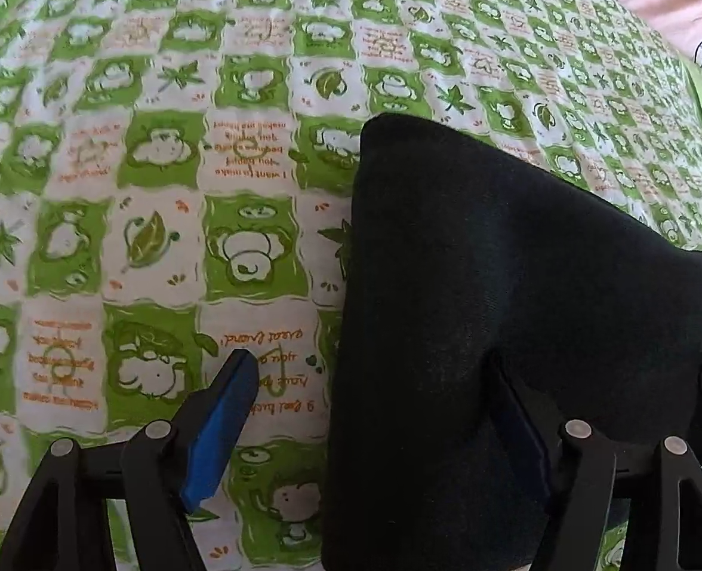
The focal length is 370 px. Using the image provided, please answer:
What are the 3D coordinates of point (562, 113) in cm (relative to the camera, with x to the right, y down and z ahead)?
(16.5, -13.2, 23.1)

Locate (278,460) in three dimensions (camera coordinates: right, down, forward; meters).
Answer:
(-0.024, 0.058, 0.111)

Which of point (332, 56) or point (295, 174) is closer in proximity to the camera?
point (295, 174)

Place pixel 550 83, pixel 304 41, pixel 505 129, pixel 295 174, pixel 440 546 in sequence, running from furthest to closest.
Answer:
pixel 550 83
pixel 505 129
pixel 304 41
pixel 295 174
pixel 440 546

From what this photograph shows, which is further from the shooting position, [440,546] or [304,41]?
[304,41]

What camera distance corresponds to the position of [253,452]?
4.33 inches

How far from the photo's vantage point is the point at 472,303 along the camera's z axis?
0.363 ft

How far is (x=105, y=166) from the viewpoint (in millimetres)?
131

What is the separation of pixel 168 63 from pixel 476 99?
0.623 feet

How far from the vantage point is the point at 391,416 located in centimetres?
10.1

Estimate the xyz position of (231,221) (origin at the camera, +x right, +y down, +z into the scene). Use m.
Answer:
(-0.047, -0.025, 0.138)

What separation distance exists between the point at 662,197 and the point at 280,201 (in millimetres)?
328

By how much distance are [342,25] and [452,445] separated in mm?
240

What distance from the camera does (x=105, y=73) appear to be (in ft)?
0.47

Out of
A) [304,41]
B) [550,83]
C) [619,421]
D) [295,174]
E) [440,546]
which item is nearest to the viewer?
[440,546]

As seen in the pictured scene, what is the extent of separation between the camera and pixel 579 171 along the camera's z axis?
0.21m

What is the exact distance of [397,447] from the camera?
9.7cm

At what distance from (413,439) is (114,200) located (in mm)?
143

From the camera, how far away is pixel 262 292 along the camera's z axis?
131mm

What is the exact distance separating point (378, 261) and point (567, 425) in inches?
2.95

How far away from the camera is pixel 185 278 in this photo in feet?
0.41

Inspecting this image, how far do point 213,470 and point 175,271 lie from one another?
2.98 inches
